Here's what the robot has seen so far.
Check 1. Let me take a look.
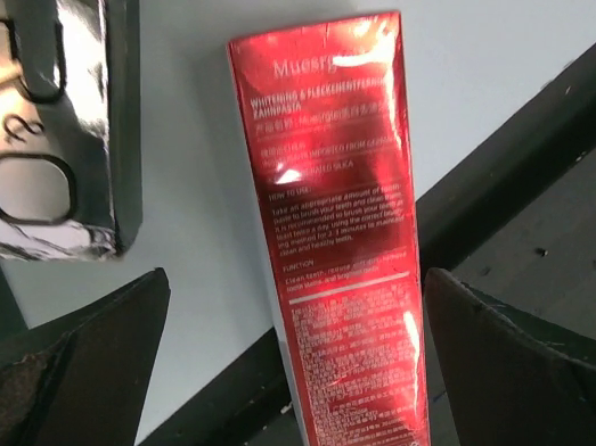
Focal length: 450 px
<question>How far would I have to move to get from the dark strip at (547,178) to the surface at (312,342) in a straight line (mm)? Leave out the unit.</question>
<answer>141</answer>
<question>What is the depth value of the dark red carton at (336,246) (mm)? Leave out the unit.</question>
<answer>162</answer>
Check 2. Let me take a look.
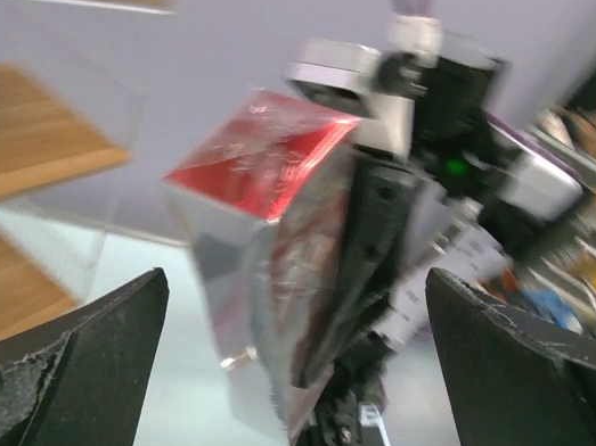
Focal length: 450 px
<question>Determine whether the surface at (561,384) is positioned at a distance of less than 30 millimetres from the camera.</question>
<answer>no</answer>
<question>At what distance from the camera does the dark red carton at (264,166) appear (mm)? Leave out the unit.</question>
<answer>147</answer>
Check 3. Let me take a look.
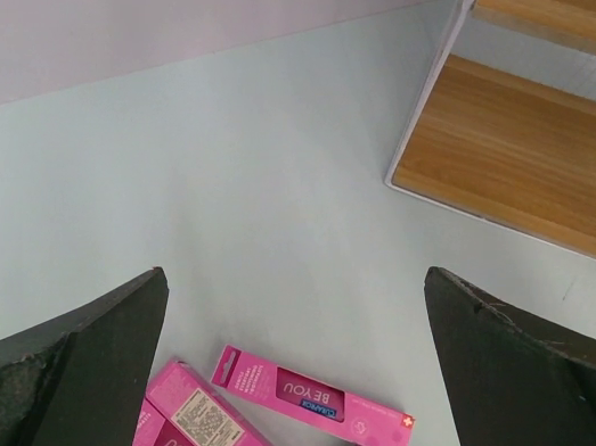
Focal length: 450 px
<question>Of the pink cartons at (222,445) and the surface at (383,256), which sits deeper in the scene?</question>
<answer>surface at (383,256)</answer>
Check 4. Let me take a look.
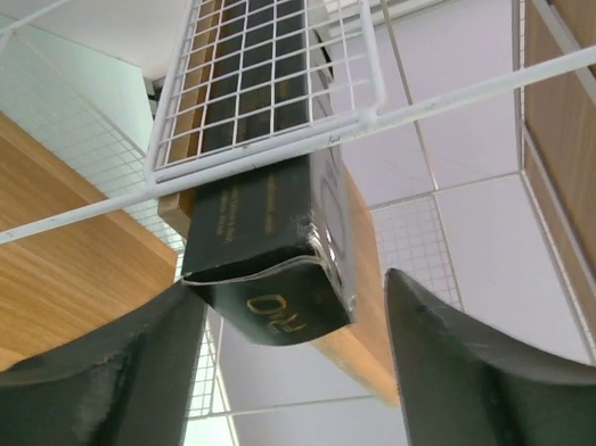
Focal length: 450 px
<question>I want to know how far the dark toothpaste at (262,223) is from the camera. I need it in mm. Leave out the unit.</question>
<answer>124</answer>
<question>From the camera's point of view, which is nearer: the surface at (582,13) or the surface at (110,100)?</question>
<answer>surface at (582,13)</answer>
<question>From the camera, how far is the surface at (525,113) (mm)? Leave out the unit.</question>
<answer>363</answer>
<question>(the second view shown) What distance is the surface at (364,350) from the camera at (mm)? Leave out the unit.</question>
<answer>592</answer>
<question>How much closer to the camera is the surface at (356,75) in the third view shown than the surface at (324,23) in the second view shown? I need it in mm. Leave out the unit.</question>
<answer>96</answer>
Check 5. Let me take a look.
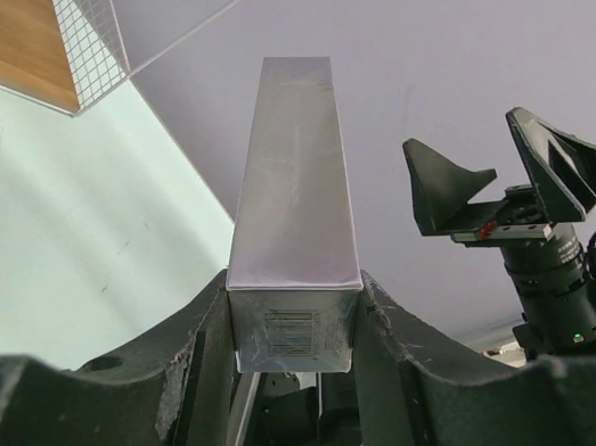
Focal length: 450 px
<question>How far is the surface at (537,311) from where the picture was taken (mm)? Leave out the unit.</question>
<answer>356</answer>
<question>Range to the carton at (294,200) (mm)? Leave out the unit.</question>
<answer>149</answer>
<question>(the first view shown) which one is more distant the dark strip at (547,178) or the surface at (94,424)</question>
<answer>dark strip at (547,178)</answer>
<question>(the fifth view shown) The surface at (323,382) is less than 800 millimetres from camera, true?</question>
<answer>yes</answer>
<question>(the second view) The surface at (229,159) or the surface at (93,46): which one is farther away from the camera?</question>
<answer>surface at (93,46)</answer>
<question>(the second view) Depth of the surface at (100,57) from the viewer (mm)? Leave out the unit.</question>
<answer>616</answer>
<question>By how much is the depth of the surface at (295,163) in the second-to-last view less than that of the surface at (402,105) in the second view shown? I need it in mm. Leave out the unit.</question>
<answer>111</answer>
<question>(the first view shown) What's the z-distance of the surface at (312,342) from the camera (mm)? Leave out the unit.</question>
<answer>174</answer>
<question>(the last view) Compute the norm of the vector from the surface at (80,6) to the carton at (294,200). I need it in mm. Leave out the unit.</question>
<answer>540</answer>
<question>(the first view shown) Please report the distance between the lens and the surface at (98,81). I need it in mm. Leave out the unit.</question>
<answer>128</answer>
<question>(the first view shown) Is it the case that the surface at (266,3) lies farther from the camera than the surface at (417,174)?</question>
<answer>no</answer>
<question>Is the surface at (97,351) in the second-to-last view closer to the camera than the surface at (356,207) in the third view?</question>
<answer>yes</answer>
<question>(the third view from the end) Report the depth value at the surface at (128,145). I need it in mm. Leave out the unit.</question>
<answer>495</answer>
